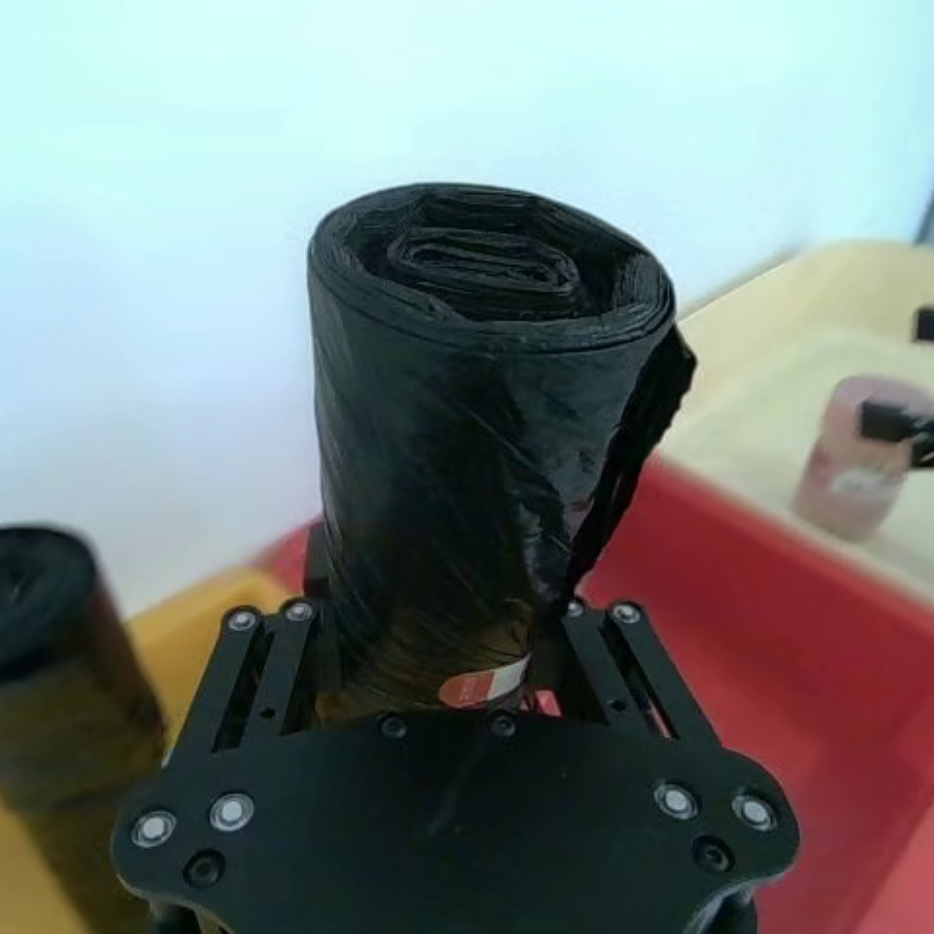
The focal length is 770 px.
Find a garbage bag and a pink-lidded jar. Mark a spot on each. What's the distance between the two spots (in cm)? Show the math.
Garbage bag: pixel (469, 553), depth ~ 12.0 cm
Pink-lidded jar: pixel (853, 475), depth ~ 40.3 cm
Difference in the image plane ~ 22.6 cm
Depth difference = 40.3 - 12.0 = 28.3 cm
Total distance = sqrt(difference in the image plane**2 + depth difference**2) = sqrt(22.6**2 + 28.3**2) = 36.2 cm
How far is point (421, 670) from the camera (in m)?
0.144
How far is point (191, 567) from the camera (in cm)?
29.8
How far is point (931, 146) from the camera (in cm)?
66.2
